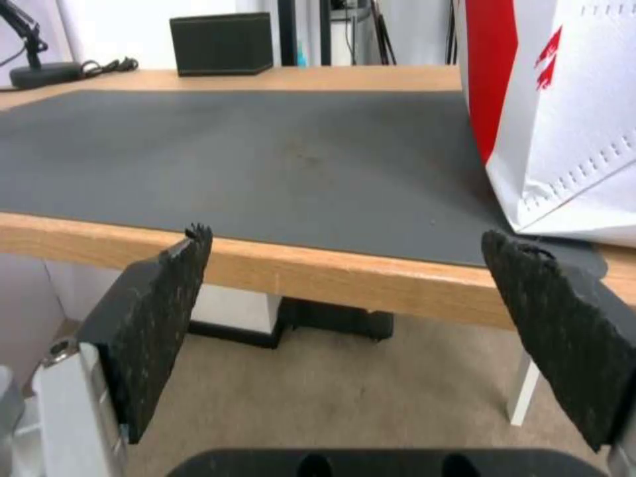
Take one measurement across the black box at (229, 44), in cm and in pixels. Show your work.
True size ~ 22.3 cm
Endpoints: (174, 48), (271, 42)
Apparent size = sqrt((271 - 174)**2 + (48 - 42)**2) = 97 px
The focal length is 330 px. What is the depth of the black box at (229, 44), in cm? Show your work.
Distance from the camera = focal length * true size / apparent size = 330 * 22.3 / 97 = 75.9 cm
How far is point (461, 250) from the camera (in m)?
0.207
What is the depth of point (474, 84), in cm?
23.0
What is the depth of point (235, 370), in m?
1.153
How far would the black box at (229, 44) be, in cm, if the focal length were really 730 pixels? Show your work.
Distance from the camera = focal length * true size / apparent size = 730 * 22.3 / 97 = 167.8 cm
